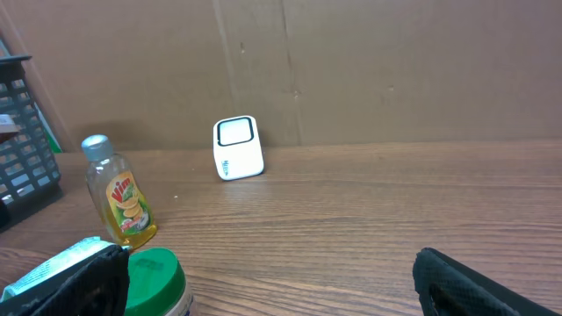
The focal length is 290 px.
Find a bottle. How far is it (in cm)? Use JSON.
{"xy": [118, 197], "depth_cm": 37.8}
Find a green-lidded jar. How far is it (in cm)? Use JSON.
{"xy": [161, 298], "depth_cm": 22.6}
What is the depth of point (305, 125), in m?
0.634
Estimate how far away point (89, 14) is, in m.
0.678
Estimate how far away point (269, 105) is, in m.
0.641
